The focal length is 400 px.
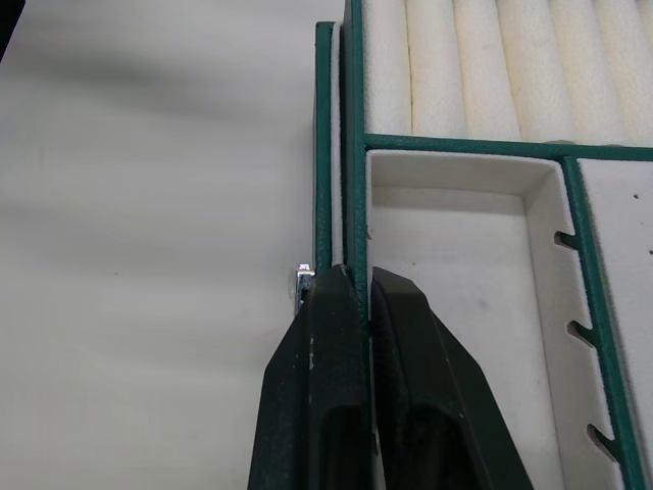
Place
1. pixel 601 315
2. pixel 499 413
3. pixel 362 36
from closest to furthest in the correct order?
pixel 499 413 → pixel 601 315 → pixel 362 36

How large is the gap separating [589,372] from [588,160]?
5.7 centimetres

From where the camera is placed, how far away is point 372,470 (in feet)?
0.21

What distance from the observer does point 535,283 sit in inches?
4.56

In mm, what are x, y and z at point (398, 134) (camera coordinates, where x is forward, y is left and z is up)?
(107, -19, 29)

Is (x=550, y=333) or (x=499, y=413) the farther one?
(x=550, y=333)

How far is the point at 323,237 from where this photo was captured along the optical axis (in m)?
0.10

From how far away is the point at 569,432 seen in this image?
0.309 ft

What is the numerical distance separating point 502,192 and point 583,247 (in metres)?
0.03

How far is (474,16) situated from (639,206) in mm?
78

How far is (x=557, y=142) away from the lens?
0.11 meters

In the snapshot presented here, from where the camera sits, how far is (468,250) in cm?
11.8

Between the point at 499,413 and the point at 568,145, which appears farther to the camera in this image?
the point at 568,145

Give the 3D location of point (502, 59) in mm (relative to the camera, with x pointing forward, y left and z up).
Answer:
(125, -56, 58)

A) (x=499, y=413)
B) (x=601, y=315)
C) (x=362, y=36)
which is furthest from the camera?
(x=362, y=36)

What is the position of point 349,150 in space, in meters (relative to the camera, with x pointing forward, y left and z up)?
(0.100, -0.006, 0.023)

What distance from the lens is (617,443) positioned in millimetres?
82

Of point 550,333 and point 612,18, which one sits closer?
point 550,333

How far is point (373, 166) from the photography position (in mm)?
107

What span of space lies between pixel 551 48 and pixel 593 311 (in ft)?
0.28

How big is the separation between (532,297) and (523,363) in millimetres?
19

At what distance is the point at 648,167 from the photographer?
110 mm

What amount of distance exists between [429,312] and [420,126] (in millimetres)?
59
